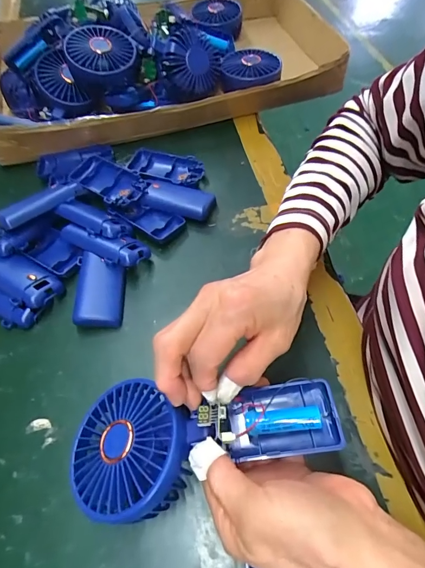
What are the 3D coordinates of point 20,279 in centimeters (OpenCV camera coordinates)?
(-18.8, -0.5, 35.5)

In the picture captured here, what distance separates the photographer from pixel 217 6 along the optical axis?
2.086 feet

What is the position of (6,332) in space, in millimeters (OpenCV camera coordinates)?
(-198, 46, 348)

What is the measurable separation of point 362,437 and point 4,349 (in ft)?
1.051

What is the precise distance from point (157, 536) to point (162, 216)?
0.987 ft

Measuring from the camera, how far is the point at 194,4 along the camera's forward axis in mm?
637

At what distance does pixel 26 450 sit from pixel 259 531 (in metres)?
0.206

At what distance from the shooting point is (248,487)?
0.629ft

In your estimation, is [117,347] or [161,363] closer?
[161,363]

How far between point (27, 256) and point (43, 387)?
142 mm

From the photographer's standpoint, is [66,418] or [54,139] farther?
[54,139]

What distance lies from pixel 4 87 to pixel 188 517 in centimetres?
59.9

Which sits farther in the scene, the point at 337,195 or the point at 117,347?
the point at 117,347

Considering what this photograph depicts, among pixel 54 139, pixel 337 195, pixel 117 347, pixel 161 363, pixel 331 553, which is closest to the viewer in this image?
pixel 331 553

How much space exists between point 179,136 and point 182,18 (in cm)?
19.2

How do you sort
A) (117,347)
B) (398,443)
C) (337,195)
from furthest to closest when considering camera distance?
(117,347)
(337,195)
(398,443)

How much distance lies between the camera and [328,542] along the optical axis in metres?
0.166

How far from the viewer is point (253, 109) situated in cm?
51.5

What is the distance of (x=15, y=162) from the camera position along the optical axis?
48.6 cm

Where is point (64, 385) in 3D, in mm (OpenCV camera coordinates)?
(-128, 88, 316)

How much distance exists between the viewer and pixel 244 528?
18.1 centimetres

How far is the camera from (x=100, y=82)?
1.520 ft

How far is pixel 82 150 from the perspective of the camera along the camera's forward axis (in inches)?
18.85
